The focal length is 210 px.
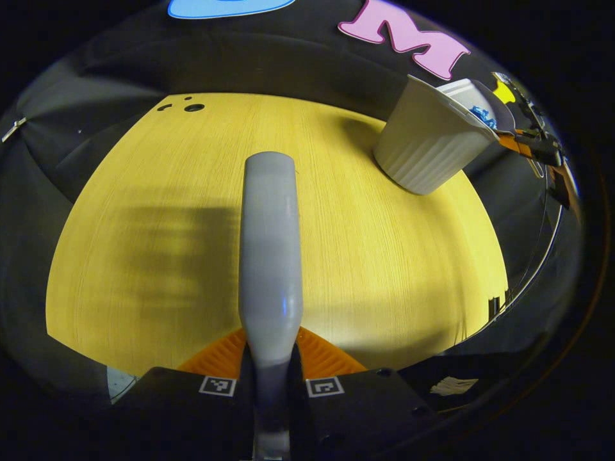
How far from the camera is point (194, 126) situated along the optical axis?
34.6cm

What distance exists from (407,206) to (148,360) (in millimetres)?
504

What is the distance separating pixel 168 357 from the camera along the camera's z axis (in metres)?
0.150

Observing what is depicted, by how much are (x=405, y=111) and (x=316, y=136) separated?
0.210 meters

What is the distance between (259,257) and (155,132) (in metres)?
0.457

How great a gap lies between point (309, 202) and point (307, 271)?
12.2 centimetres

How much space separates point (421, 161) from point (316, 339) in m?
0.369

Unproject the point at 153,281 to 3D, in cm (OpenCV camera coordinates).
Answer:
(-18.5, 7.2, 19.0)

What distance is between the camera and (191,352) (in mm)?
163

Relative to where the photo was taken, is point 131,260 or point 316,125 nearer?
point 131,260

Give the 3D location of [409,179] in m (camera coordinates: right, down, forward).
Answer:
(0.214, -0.117, 0.374)

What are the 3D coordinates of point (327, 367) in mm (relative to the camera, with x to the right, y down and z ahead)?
(14, 79, 83)

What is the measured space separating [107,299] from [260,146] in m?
0.384

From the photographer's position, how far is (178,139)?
0.315 m

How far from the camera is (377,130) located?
51.9 cm

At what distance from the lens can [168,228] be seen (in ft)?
0.753

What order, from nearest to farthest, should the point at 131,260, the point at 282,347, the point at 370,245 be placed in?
the point at 282,347, the point at 131,260, the point at 370,245

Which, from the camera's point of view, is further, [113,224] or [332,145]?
[332,145]

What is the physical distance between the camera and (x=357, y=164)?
39.6 cm

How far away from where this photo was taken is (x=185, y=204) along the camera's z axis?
0.833 ft

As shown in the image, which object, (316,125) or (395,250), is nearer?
(395,250)

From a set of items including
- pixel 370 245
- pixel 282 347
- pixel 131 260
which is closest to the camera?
pixel 282 347

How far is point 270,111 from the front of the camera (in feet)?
1.426
